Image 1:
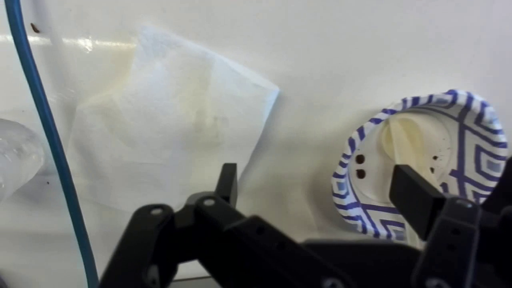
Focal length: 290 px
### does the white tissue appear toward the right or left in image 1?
left

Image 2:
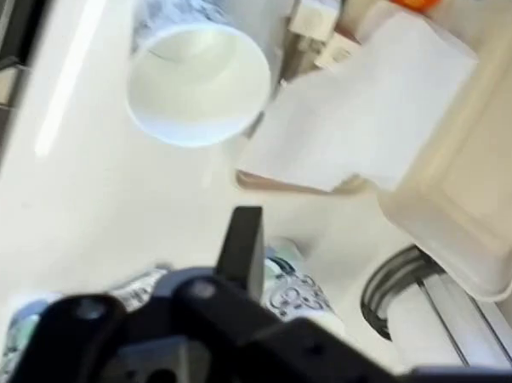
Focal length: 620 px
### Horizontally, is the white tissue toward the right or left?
right

